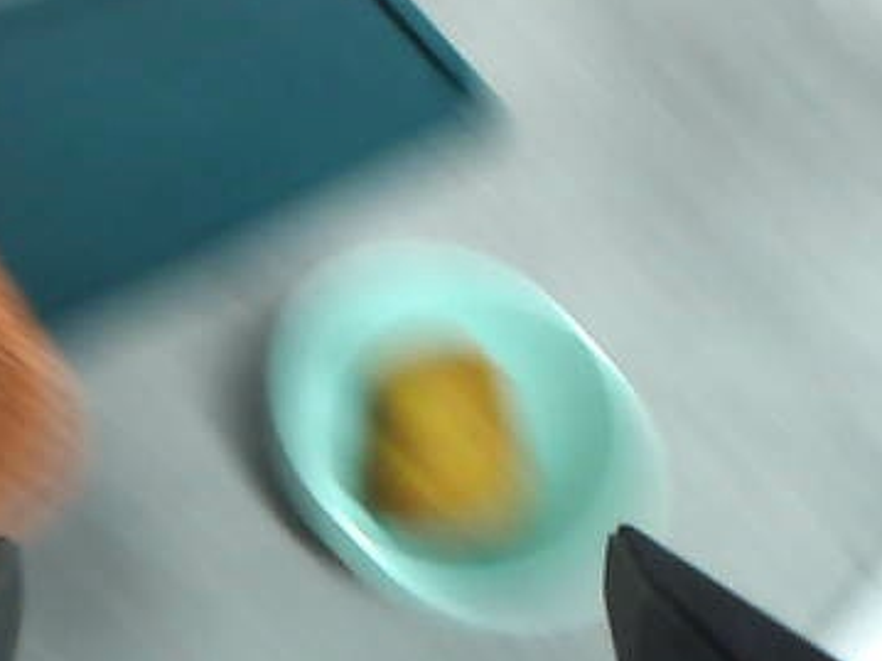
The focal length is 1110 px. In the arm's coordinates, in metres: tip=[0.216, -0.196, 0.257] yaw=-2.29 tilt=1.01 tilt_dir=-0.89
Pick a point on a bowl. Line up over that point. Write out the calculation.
Bowl: at (571, 418)
Where the gripper would land: below the image
Offset right in the image ≈ 0.145 m
Offset up in the image ≈ 0.151 m
Image right, in the arm's axes = (cos(yaw), sin(yaw)) = (cos(-2.29), sin(-2.29)) = (-0.659, -0.752)
Image up, in the arm's axes = (-sin(yaw), cos(yaw)) = (0.752, -0.659)
Move = offset right × image right + offset up × image up = 0.145 × (-0.659, -0.752) + 0.151 × (0.752, -0.659) = (0.018, -0.209) m
Goal = tip + move = (0.216, -0.196) + (0.018, -0.209) = (0.234, -0.405) m
Distance to move = √(0.018² + (-0.209)²) = 0.210 m
Lined up before moving (within 0.02 m)? 0.210 ≥ 0.02, so no
